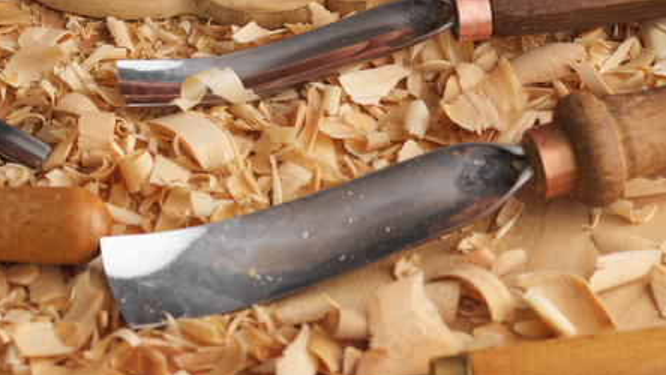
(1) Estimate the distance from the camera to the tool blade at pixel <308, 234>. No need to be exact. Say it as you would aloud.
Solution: Four hundred fifty-four millimetres.
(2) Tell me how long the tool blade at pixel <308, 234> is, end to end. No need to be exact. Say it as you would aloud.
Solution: One hundred thirteen millimetres.
